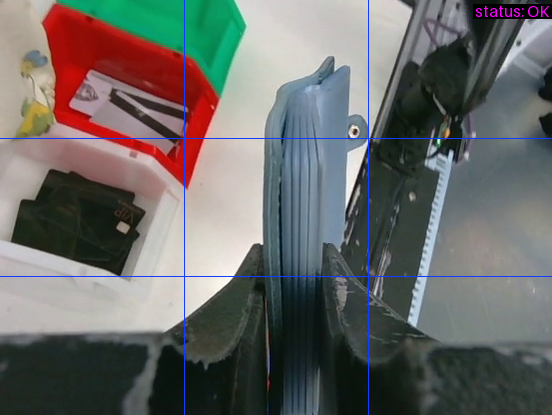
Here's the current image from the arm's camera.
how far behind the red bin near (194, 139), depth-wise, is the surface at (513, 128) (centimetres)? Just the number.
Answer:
23.8
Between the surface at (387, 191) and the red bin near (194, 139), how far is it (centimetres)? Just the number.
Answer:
26.4
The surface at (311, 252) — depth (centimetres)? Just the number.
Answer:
11.0
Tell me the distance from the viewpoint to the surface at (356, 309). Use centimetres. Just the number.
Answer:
8.9
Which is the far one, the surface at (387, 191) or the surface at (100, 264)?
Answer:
surface at (387, 191)
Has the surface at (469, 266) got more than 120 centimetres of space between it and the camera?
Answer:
No.
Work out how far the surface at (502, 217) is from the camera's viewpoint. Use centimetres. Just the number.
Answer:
62.4
